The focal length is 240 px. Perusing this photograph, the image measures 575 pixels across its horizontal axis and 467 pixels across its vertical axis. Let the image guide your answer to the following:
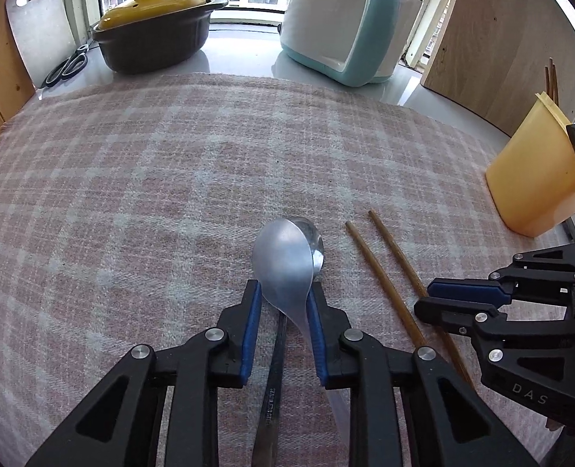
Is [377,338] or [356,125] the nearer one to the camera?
[377,338]

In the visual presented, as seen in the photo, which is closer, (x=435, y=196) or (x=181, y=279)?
(x=181, y=279)

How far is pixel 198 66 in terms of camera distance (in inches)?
8.92

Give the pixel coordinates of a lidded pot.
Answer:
[155, 28]

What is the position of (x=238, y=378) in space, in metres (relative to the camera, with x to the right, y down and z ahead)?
(-0.015, 0.045, 0.064)

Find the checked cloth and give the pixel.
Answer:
(143,198)

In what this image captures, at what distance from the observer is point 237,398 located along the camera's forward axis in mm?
100

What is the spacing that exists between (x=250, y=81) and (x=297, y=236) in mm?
189

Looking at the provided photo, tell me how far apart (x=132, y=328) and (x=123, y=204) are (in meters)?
0.08

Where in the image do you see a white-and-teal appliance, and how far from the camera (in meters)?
(341, 28), 0.182 meters

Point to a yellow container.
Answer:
(535, 179)

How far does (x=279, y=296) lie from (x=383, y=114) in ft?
0.73

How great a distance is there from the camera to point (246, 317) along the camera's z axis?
8.7 centimetres

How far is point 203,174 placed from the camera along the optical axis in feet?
0.51

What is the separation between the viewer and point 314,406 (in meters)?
0.10

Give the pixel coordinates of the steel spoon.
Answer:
[275,376]

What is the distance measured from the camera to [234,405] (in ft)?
0.32

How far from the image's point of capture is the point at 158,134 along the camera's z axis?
0.16m

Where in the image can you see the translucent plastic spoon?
[286,266]

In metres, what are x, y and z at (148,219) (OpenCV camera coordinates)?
(-0.086, -0.008, 0.133)

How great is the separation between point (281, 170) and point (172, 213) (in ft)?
0.26

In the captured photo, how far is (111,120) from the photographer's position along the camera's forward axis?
0.542 feet

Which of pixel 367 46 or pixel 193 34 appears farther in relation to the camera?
pixel 193 34
